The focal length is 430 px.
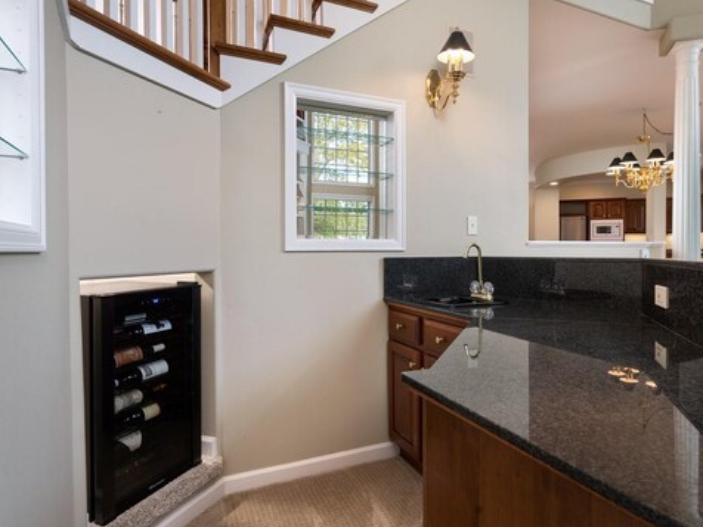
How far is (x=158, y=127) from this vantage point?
5.86 ft

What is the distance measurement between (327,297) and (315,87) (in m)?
1.13

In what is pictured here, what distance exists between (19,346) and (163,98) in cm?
112

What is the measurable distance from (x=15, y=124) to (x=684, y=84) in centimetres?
392

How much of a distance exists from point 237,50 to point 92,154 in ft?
3.07

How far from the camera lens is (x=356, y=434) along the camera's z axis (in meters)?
2.42

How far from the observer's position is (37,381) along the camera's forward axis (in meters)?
1.23

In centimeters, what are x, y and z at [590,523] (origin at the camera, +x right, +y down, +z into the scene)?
(36, 39, 63)

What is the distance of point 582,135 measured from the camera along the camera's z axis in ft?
20.2

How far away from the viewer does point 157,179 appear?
1.78 m

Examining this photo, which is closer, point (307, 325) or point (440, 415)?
point (440, 415)

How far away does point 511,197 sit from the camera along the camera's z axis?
2712 millimetres

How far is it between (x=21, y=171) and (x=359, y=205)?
1669mm

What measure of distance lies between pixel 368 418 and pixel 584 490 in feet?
6.20

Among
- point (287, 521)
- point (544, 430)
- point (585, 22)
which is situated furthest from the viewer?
point (585, 22)

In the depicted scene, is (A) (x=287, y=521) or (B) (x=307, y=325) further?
(B) (x=307, y=325)

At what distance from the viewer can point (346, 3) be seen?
229 centimetres

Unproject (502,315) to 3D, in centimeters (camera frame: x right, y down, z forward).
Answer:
(68, 23, 186)

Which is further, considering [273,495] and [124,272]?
[273,495]

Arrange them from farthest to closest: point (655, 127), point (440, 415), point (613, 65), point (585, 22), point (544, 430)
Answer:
1. point (655, 127)
2. point (613, 65)
3. point (585, 22)
4. point (440, 415)
5. point (544, 430)

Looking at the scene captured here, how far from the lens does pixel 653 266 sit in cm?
164

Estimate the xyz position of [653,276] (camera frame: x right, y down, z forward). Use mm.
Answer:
(1218, 53, 1638)

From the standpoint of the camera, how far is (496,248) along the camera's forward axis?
8.83 feet
